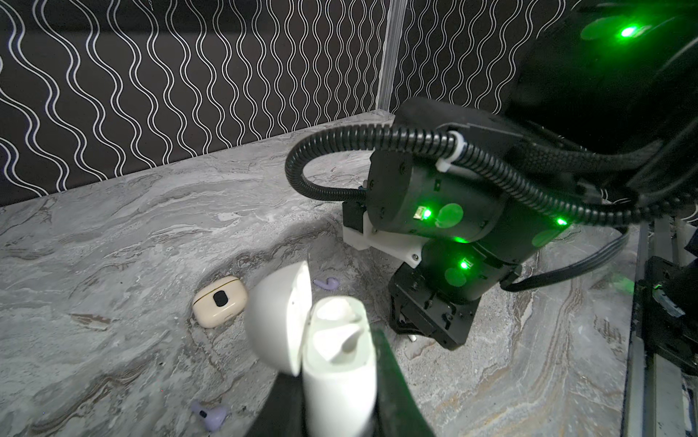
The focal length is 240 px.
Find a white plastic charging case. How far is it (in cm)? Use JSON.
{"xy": [275, 317], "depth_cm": 6.7}
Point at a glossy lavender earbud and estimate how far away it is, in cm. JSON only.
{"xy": [212, 416], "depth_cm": 20.3}
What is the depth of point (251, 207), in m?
0.423
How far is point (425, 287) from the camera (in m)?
0.199
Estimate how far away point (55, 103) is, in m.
0.398
